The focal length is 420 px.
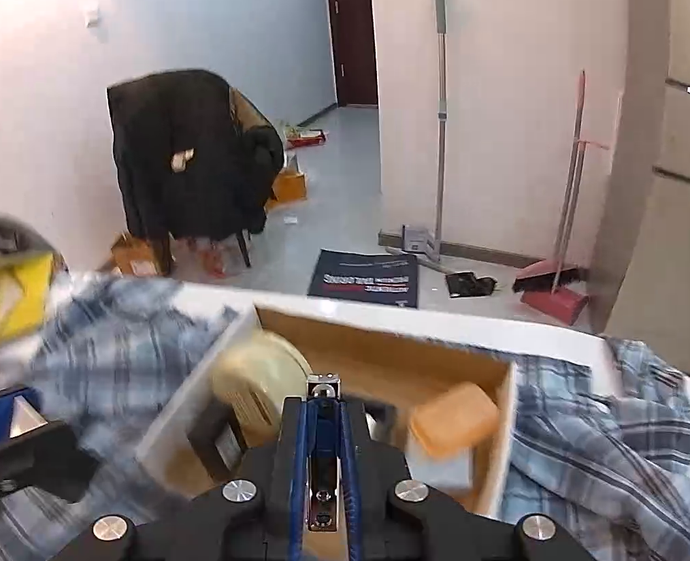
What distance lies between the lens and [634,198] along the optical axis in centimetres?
103.8

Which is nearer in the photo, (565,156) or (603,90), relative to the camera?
(603,90)

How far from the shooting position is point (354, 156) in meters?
2.91

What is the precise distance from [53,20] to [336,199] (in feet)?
5.82

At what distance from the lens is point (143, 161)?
53.19 inches

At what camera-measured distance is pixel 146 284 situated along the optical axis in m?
0.49

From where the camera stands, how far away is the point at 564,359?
14.24 inches

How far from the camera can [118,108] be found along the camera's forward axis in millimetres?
1257

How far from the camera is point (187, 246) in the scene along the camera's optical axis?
6.585ft

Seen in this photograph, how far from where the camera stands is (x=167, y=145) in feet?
4.43

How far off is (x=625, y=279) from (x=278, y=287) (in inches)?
51.10

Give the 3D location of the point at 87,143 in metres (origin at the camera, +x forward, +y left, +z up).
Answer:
(1.610, 1.184, 0.657)

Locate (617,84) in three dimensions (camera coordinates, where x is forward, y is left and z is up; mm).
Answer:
(1132, -974, 702)

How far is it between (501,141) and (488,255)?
0.50m

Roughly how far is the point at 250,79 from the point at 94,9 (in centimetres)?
144.9

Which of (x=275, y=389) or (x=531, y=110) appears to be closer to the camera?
(x=275, y=389)

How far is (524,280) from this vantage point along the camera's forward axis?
150.5cm

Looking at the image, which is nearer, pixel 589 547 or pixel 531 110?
pixel 589 547

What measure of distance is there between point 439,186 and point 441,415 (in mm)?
1439

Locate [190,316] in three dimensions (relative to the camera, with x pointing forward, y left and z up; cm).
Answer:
(42.8, 16.6, -3.8)

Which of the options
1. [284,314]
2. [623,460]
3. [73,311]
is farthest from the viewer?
[73,311]

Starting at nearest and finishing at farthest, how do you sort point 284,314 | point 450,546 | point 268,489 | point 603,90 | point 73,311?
point 450,546, point 268,489, point 284,314, point 73,311, point 603,90

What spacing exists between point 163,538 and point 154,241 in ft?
5.68
